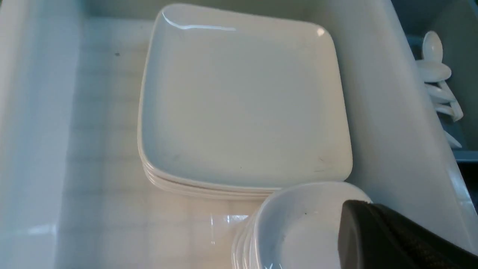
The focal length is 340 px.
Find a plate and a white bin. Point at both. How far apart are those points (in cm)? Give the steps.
Plate: at (242, 101), depth ≈ 39.8 cm
White bin: at (391, 112), depth ≈ 37.0 cm
Offset across the image ≈ 16.3 cm
Depth offset = 39.8 − 37.0 = 2.8 cm
Straight-line distance = √(offset across the image² + depth offset²) = √(16.3² + 2.8²) = 16.5 cm
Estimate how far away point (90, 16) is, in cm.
46.6
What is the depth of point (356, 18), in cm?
43.2
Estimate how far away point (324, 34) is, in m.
0.45
